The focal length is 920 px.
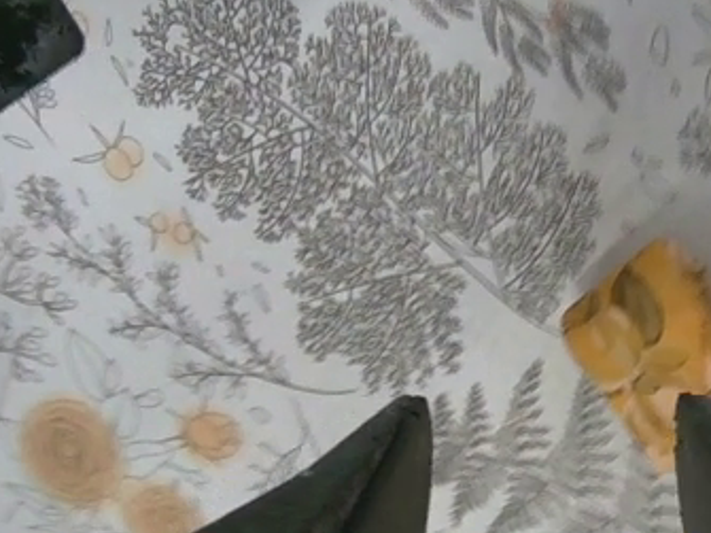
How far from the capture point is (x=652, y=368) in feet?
0.73

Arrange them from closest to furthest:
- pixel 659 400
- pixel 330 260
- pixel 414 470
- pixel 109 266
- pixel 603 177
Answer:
pixel 414 470 < pixel 659 400 < pixel 603 177 < pixel 330 260 < pixel 109 266

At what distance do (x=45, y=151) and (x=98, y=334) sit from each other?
0.202 ft

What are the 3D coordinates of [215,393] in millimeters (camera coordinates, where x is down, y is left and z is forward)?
(42, 44, 316)

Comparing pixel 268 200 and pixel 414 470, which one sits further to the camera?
pixel 268 200

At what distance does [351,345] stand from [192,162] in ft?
0.25

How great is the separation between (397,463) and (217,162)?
0.20m

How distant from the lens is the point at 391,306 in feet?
0.94

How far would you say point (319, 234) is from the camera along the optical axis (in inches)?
11.51

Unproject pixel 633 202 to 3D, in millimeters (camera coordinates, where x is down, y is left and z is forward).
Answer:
(-18, -78, 252)

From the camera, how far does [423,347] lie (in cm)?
28.4

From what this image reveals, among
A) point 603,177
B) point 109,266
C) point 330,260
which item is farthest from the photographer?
point 109,266

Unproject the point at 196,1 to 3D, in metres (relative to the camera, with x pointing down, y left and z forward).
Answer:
(-0.080, 0.046, 0.296)

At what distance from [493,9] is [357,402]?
0.13m

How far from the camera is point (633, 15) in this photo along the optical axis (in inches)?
9.61

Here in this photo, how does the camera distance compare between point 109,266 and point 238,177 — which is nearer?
point 238,177

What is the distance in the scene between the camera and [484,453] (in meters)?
0.28

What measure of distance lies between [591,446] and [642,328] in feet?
0.19

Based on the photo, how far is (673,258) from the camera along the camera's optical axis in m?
0.23

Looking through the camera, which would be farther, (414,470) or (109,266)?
(109,266)

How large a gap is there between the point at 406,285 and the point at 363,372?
0.105 feet

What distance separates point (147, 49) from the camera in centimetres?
30.6

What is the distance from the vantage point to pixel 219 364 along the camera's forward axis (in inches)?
12.34
